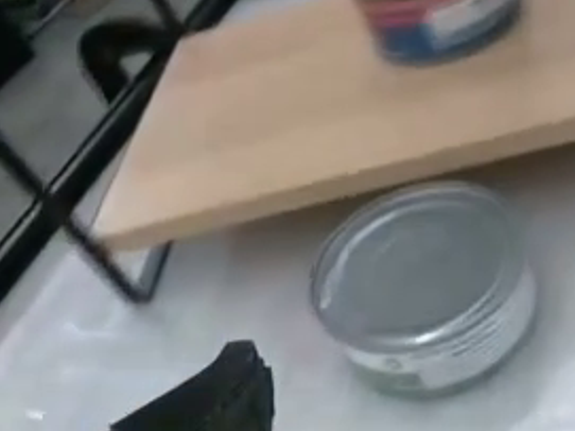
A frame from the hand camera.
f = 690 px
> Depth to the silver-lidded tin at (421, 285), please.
26.0 cm.
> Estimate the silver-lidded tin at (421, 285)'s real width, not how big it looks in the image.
Something like 8.0 cm.
